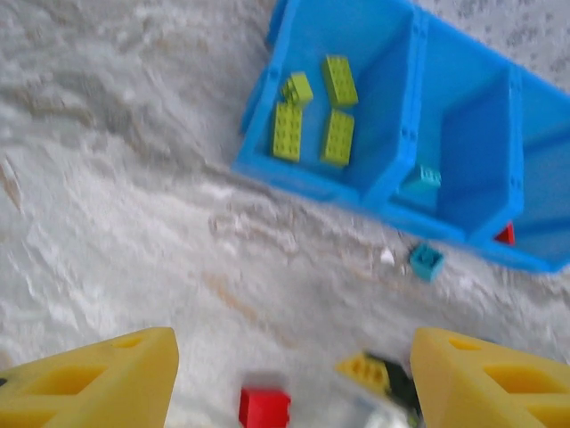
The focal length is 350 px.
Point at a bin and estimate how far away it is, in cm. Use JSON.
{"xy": [393, 169], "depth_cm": 34.6}
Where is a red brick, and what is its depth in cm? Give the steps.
Pixel: (264, 408)
Edge pixels: (239, 406), (289, 406)
Size in the image = 289 − 239 = 50 px
Actual size ≈ 4.8 cm
Distance from the camera = focal length × actual size ÷ size in the image = 350 × 4.8 ÷ 50 = 33.6 cm
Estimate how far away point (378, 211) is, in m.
0.384
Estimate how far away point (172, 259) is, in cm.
34.7
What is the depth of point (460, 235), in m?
0.421
